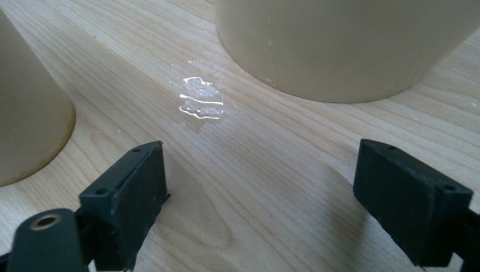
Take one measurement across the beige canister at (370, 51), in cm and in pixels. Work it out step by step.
True span ≈ 10.2 cm
Opposite edges: (228, 51), (450, 51)
Span in pixels = 450 − 228 = 222 px
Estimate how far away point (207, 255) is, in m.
0.090
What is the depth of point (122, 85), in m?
0.129
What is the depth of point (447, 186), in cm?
5.7
